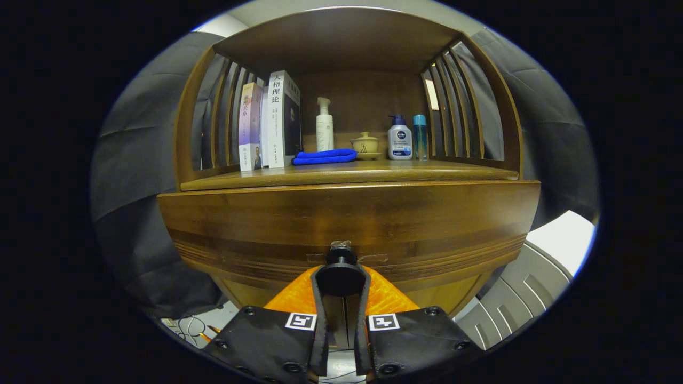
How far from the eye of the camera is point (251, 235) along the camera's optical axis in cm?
16.5

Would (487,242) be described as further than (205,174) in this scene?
No

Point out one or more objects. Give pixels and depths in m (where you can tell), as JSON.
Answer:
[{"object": "dark knob", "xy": [341, 257]}, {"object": "folded blue cloth", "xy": [324, 157], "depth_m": 0.369}, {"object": "small lidded pot", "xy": [365, 145], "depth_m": 0.423}, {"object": "countertop", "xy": [373, 172]}, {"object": "white pump bottle", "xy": [324, 128], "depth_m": 0.403}]

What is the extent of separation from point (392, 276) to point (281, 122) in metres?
0.370

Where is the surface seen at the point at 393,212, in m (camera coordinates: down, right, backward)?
(0.014, 0.043, -0.156)

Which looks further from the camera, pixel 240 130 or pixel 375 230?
pixel 240 130

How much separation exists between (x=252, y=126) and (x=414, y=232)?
385 mm

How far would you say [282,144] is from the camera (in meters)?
0.331

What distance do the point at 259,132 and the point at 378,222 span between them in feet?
1.193

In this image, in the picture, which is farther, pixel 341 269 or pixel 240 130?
pixel 240 130

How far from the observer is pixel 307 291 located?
0.102 m

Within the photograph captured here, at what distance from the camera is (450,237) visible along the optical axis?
6.47 inches

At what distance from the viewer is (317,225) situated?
0.160 m

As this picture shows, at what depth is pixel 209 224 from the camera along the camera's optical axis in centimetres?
16.5

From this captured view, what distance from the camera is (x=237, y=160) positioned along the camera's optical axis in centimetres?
36.6

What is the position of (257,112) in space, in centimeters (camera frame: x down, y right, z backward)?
(-23.4, -20.8, -32.3)

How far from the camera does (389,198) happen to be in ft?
0.502

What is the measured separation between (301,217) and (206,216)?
129 millimetres
